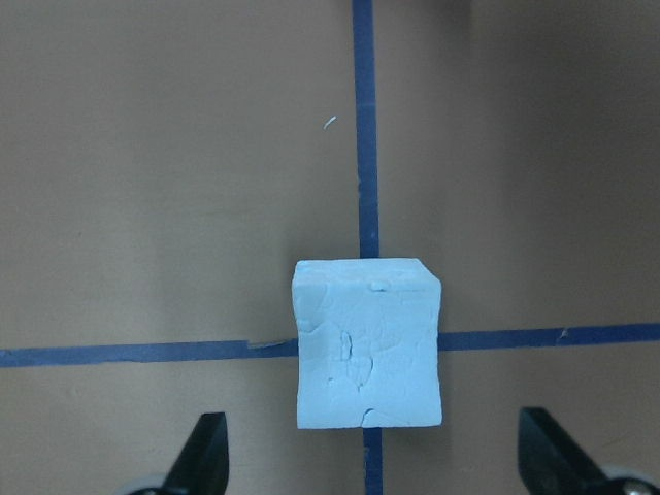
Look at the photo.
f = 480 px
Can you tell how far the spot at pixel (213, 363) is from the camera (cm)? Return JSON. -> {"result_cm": 25.3}
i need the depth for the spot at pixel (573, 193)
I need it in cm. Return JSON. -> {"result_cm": 24.2}
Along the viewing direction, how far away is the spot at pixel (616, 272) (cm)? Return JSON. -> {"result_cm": 24.8}
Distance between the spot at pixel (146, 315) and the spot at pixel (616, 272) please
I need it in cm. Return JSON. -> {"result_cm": 24.5}
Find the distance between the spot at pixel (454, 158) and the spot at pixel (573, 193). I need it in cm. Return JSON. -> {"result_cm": 6.4}
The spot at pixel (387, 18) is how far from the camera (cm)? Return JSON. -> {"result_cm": 22.9}
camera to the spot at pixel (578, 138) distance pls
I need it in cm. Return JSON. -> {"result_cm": 23.8}
